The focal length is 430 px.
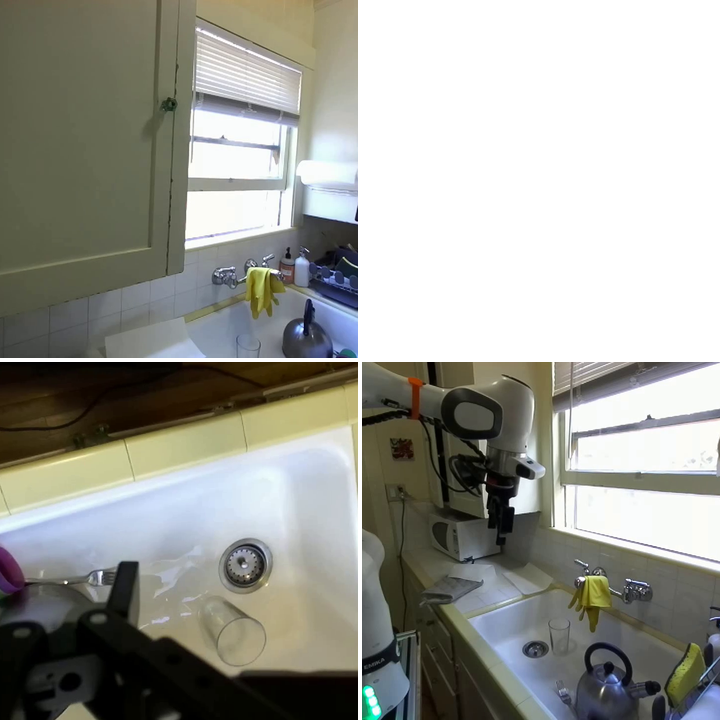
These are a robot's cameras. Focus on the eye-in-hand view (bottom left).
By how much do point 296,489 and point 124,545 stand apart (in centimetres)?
32.5

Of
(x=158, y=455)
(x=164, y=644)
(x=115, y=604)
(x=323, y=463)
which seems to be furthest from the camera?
(x=323, y=463)

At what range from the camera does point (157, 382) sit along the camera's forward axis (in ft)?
4.663

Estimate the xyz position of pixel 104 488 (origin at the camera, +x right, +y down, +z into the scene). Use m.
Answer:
(-0.093, -0.066, 0.530)

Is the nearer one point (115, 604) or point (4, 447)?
point (115, 604)

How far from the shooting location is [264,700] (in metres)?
0.077

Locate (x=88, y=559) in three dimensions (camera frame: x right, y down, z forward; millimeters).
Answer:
(-155, 32, 728)

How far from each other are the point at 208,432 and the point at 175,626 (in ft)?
1.340

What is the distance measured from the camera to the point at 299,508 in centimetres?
78.7

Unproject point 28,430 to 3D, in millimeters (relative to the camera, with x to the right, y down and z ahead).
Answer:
(-484, -357, 1356)

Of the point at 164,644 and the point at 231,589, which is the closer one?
the point at 164,644

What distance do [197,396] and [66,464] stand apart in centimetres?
107.2

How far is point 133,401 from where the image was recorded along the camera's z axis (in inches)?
55.82

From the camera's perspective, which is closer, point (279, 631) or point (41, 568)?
point (41, 568)

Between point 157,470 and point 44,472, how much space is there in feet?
0.449

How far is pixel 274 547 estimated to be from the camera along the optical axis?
829mm

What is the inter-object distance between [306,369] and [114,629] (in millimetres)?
1661

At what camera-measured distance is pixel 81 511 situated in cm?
70.2

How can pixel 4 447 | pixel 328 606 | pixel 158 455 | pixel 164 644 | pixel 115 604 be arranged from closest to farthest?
pixel 164 644 < pixel 115 604 < pixel 158 455 < pixel 328 606 < pixel 4 447

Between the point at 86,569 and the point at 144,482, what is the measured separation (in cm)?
25.1

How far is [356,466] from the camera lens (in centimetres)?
65.5

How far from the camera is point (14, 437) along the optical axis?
1.351 m

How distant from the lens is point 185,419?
21.60 inches
